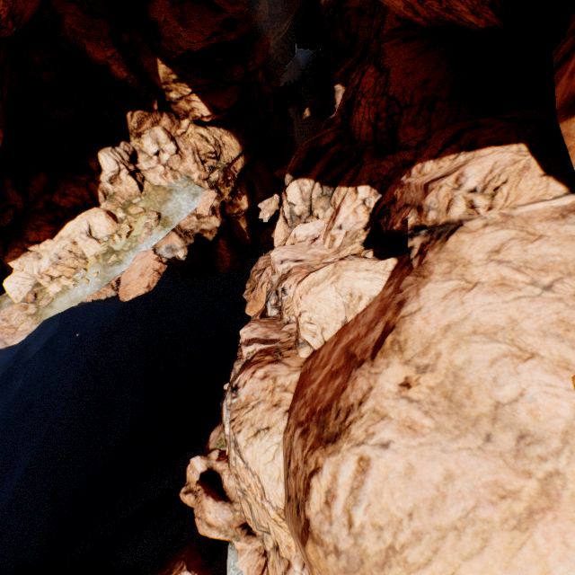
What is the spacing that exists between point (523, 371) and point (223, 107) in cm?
3335

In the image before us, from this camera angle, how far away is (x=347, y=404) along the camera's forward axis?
454 cm

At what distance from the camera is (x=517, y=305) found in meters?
4.28

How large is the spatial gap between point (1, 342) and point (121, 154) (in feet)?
60.8

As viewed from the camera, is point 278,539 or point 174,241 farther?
point 174,241

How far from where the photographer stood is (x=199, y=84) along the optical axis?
2741cm

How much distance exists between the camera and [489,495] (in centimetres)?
338

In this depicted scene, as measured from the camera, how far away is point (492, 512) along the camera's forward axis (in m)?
3.34

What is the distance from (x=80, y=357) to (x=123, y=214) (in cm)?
1395

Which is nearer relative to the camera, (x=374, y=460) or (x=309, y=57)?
(x=374, y=460)

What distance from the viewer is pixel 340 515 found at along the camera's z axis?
3721 millimetres

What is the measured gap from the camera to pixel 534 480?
3.35 meters

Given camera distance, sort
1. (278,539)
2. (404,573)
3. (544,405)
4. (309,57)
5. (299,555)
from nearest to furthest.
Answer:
(404,573) < (544,405) < (299,555) < (278,539) < (309,57)

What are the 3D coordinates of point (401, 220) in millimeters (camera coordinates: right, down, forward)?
(2898, -1707, 7332)

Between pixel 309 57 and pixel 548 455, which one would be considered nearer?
pixel 548 455

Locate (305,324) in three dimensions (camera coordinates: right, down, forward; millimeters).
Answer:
(443, 944, 7277)

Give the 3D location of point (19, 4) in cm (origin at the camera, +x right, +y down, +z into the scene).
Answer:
(-1858, -1958, 1992)

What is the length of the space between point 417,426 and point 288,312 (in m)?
6.60

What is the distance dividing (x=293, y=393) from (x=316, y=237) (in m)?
8.54

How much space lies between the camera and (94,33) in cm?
2317

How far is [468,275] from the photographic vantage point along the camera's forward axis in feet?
15.6

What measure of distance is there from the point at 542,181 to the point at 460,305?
323cm

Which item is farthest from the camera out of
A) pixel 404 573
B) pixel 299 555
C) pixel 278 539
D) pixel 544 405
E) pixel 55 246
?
pixel 55 246
